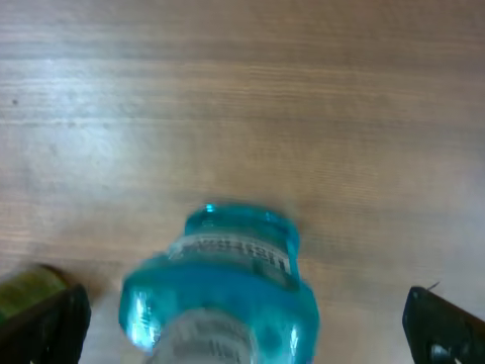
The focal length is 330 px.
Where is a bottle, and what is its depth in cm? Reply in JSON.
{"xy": [219, 304], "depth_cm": 11.1}
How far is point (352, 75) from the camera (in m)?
0.23
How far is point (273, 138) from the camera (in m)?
0.24
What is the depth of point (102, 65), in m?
0.24
